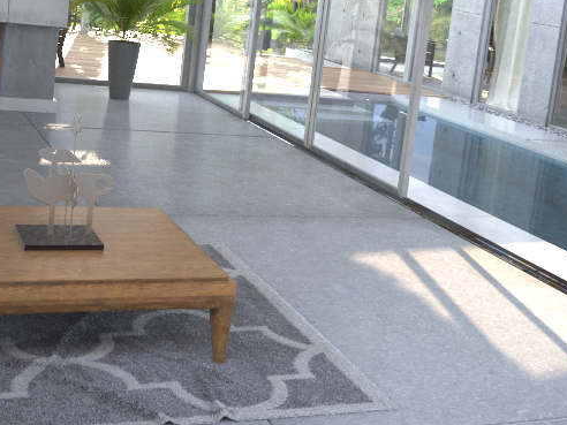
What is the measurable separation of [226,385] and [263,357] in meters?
0.32

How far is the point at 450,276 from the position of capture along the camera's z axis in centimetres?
558

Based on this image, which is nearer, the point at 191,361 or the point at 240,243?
the point at 191,361

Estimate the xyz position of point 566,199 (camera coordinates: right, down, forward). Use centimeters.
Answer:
(238, -10, 843)

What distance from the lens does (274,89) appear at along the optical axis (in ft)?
32.3

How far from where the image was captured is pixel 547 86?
12.5 meters

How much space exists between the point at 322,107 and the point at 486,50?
5.87m

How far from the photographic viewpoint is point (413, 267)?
18.6ft

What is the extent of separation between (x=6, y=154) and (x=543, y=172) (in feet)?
16.3

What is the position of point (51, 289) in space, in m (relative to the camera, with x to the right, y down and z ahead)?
(-0.81, 0.27, 3.73)

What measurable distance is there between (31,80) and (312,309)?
544 centimetres

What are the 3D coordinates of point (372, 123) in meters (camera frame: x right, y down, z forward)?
(0.69, -0.69, 7.90)

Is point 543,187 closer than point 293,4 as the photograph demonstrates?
Yes

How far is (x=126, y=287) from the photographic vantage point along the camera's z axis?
382 centimetres

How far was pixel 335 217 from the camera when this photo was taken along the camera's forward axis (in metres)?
6.70

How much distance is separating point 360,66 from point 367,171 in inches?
33.9

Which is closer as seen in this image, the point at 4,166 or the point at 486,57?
the point at 4,166

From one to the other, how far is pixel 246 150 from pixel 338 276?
347 centimetres

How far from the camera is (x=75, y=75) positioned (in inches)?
455

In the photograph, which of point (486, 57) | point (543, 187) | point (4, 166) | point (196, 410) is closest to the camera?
point (196, 410)

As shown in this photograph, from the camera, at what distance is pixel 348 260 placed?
5.68m

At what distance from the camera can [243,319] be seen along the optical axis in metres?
4.57

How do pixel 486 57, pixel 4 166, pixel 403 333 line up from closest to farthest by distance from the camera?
1. pixel 403 333
2. pixel 4 166
3. pixel 486 57
